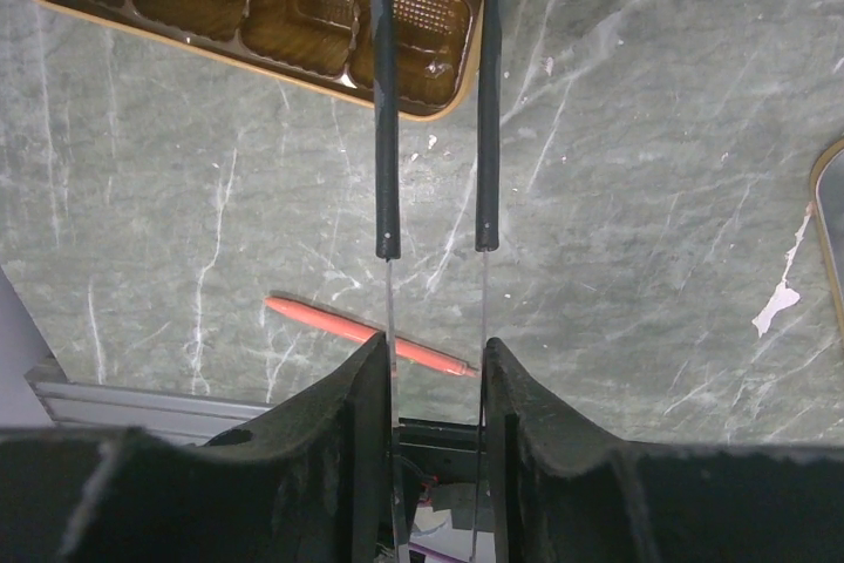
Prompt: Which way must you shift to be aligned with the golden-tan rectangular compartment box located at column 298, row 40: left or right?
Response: left

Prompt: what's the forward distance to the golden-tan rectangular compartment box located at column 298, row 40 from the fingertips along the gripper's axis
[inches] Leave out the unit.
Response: 4.6

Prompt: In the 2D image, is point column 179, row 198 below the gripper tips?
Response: no

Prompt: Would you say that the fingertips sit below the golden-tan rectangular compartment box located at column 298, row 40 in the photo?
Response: yes

